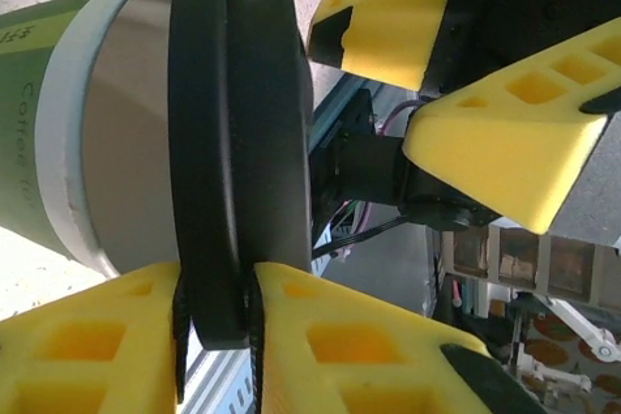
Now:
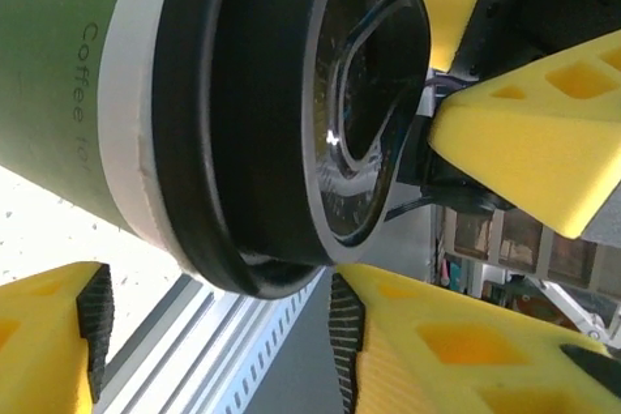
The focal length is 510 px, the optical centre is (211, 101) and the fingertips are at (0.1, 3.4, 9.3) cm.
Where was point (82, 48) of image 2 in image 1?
[22, 105]
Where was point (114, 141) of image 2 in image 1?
[49, 182]
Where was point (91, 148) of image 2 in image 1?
[33, 189]
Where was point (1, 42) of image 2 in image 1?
out of view
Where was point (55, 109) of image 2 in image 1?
[2, 156]
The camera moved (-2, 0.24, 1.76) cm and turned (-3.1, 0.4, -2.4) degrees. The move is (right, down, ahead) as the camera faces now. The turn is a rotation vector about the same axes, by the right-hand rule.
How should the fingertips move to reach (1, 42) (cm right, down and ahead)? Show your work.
Same point in image 1: out of view, so can't triangulate
Depth: about 11.2 cm
Right of the camera = (x - centre x) * depth / focal length = (1 - 211) * 11.2 / 510 = -4.6 cm
Down from the camera = (y - centre y) * depth / focal length = (42 - 101) * 11.2 / 510 = -1.3 cm
Offset = (right, down, depth) - fingertips = (-4.6, -1.3, 11.2) - (0.1, 3.4, 9.3) = (-4.7, -4.7, 1.9) cm
Between the fingers? no
